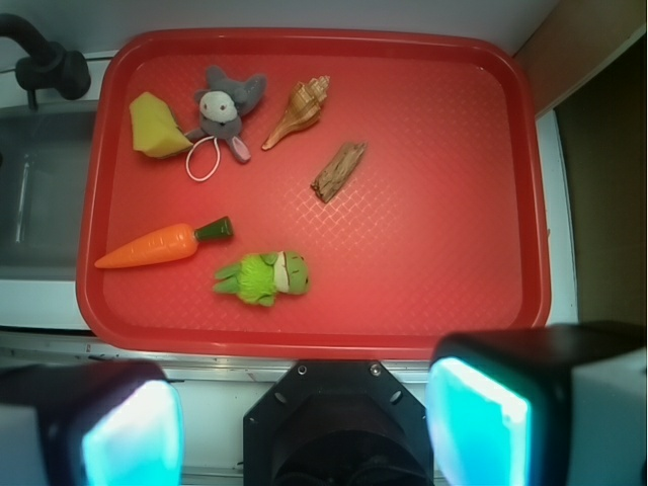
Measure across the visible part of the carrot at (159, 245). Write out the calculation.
Actual span ≈ 12.7 cm
Opposite edges: (95, 262), (231, 228)
Apparent span = √((231 - 95)² + (262 - 228)²) = 140 px
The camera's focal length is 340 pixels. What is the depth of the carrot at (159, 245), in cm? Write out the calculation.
Depth = focal length × actual span / apparent span = 340 × 12.7 / 140 = 30.8 cm
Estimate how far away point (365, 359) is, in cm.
28.5
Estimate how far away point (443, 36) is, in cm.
32.4
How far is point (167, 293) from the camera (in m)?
0.30
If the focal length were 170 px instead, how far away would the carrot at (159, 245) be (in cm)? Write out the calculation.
Depth = focal length × actual span / apparent span = 170 × 12.7 / 140 = 15.4 cm
